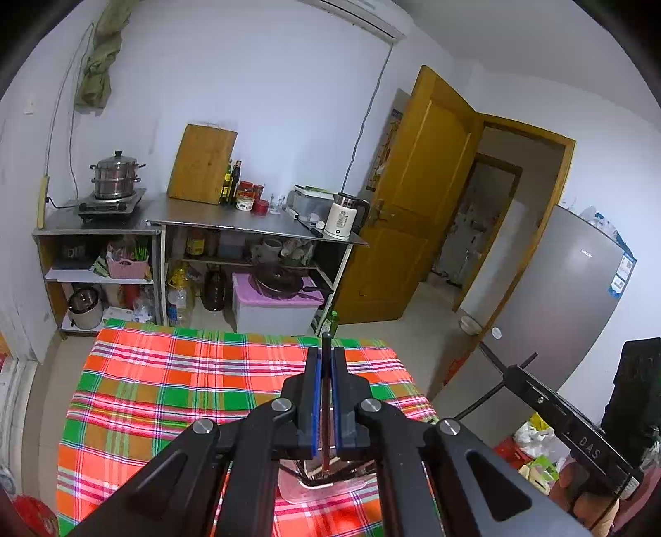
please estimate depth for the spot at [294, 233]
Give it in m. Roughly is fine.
1.3
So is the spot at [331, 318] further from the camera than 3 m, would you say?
No.
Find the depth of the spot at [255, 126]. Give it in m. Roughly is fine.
1.2
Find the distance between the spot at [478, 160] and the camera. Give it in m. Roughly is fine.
2.6
